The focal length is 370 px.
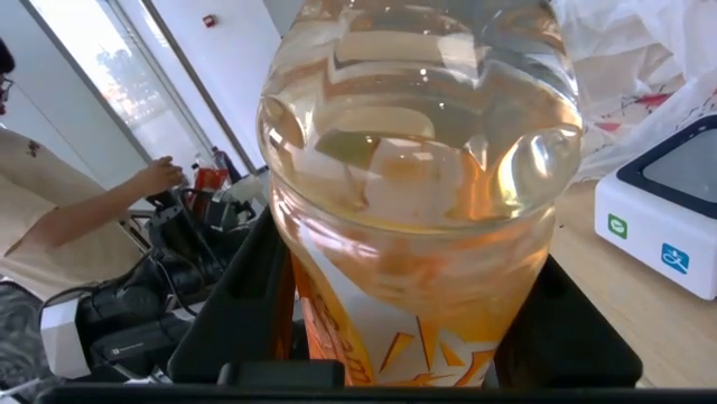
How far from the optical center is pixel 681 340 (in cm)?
23.6

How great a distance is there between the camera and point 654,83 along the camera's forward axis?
0.484 metres

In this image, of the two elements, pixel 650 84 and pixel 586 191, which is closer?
pixel 586 191

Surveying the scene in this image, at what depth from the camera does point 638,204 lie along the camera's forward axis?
10.40 inches

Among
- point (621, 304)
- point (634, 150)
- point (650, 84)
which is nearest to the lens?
point (621, 304)

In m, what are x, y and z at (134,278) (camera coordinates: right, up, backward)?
(-0.325, -0.114, -0.533)

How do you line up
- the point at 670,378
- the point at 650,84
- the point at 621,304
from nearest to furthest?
the point at 670,378 → the point at 621,304 → the point at 650,84

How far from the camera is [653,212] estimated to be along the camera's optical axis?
0.252m

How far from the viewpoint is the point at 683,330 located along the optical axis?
0.240 meters

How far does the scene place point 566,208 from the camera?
14.71 inches

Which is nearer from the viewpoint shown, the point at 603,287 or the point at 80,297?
the point at 603,287

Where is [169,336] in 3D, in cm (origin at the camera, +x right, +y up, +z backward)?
(-28.0, -20.1, -54.4)

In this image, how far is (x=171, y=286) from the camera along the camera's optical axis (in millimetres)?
529

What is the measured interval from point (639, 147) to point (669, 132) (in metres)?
0.028

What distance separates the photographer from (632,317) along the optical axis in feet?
0.856

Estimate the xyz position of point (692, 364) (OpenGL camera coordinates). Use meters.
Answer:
(0.205, -0.100, -0.224)

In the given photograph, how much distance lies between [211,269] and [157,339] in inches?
5.35

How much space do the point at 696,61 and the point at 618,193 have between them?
21.5 centimetres

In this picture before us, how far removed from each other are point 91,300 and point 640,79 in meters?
0.845

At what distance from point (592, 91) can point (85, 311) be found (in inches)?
31.99

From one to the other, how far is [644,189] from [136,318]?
0.633m

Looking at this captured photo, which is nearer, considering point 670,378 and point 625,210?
point 670,378

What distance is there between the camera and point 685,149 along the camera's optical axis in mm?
280
